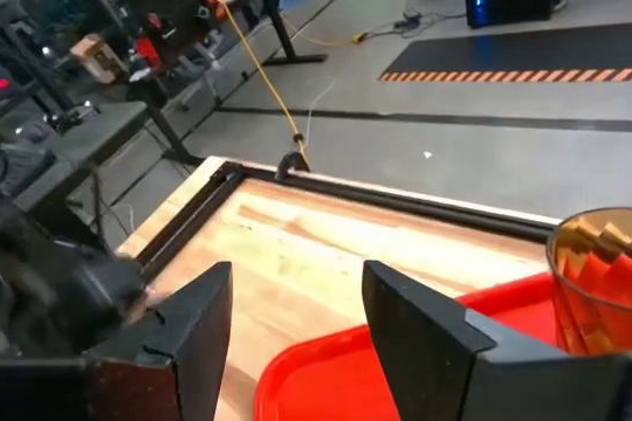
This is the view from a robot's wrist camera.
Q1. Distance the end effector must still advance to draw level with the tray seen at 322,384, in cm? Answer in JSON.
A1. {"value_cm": 25.4}

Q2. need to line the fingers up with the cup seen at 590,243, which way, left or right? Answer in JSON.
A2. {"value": "right"}

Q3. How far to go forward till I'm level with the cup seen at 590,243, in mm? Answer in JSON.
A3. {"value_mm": 167}

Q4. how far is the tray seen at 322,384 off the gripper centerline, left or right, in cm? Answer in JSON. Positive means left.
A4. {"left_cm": -5.6}

